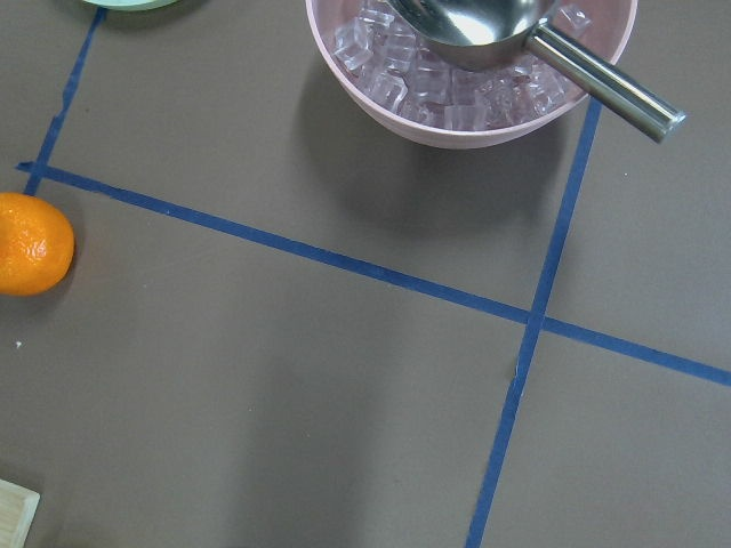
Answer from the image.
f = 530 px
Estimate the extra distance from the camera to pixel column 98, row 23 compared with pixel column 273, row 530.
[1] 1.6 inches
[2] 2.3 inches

[2]

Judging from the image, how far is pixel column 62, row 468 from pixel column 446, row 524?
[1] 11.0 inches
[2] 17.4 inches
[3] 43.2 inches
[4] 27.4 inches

[1]

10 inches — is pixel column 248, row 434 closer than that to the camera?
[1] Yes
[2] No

[2]

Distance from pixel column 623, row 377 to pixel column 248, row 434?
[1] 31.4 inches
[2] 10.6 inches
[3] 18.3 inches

[2]

